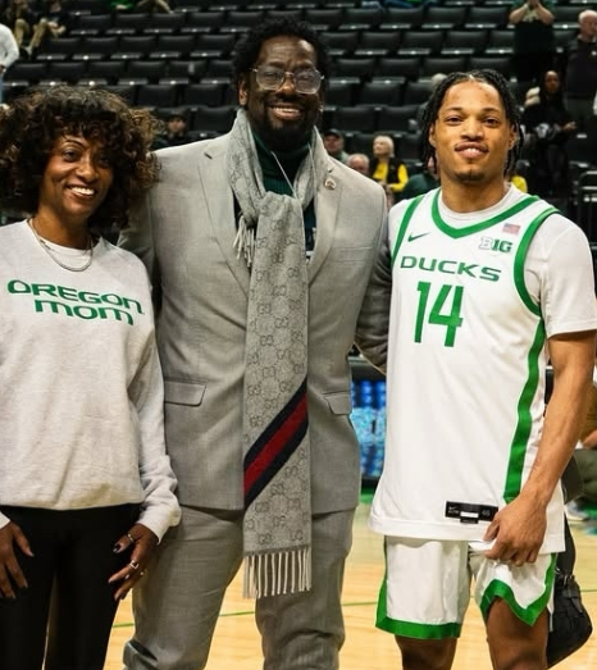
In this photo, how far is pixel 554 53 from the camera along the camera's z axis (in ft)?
41.9

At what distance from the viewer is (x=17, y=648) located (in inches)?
126

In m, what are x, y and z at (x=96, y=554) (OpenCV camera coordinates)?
(-0.38, 0.41, 3.24)

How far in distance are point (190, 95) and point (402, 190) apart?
3.88 m

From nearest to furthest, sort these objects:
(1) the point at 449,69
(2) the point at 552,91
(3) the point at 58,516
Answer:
1. (3) the point at 58,516
2. (2) the point at 552,91
3. (1) the point at 449,69

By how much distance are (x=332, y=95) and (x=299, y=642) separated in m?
10.7

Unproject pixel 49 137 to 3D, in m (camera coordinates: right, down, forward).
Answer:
(-0.46, -0.36, 3.29)

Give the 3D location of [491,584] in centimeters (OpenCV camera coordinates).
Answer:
(37, 48, 333)

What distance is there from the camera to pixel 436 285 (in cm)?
337

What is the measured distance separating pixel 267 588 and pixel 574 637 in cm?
66

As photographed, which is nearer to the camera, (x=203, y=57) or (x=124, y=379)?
(x=124, y=379)

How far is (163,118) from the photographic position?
13.3 m

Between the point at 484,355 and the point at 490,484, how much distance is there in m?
0.25

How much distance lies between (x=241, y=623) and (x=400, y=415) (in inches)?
125

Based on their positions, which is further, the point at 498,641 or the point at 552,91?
the point at 552,91

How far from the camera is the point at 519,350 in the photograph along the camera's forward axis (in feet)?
11.0

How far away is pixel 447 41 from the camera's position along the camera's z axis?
1446cm

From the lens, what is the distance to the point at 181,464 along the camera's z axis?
11.3ft

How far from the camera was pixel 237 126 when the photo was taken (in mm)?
3548

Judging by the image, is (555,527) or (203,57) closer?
(555,527)

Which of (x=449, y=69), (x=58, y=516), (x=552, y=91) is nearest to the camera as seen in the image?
(x=58, y=516)

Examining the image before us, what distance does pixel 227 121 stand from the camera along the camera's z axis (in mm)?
13421

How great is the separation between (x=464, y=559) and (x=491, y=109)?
2.86ft
